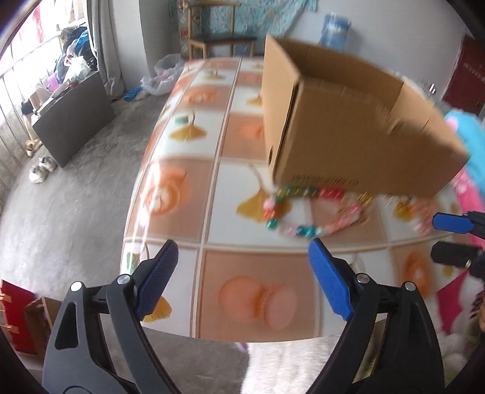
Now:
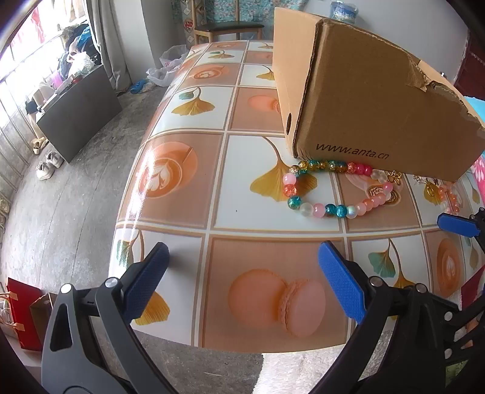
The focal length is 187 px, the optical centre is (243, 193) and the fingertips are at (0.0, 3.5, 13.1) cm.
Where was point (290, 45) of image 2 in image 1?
[275, 87]
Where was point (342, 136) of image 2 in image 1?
[314, 168]
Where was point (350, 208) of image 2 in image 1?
[319, 228]
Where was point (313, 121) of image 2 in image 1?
[289, 158]
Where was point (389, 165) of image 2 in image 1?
[360, 189]
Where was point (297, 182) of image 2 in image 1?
[275, 206]
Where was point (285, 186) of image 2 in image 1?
[265, 210]
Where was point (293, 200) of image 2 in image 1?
[271, 222]
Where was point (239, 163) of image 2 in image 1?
[228, 188]
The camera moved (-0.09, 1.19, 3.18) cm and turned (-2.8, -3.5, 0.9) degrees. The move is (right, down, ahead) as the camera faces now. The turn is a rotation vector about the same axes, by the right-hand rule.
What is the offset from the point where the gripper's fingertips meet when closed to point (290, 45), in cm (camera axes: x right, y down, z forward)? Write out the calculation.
Match in image 1: (275, 87)
Lens distortion: too large to triangulate
Estimated depth ≈ 11.8 cm
Right of the camera ≈ 3.9 cm
Down from the camera ≈ -12.5 cm
Offset = (right, down, depth) - fingertips = (3.9, -12.5, 11.8) - (0.0, 3.5, 13.1) = (3.9, -16.0, -1.3) cm
If I closed now, would that point be between the fingertips? no
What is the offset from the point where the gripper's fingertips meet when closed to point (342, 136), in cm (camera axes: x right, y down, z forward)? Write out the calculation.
Match in image 1: (314, 168)
Lens distortion: too large to triangulate
Estimated depth ≈ 12.2 cm
Right of the camera ≈ 7.4 cm
Down from the camera ≈ -4.3 cm
Offset = (right, down, depth) - fingertips = (7.4, -4.3, 12.2) - (0.0, 3.5, 13.1) = (7.4, -7.8, -0.9) cm
If I closed now, would that point be between the fingertips? no
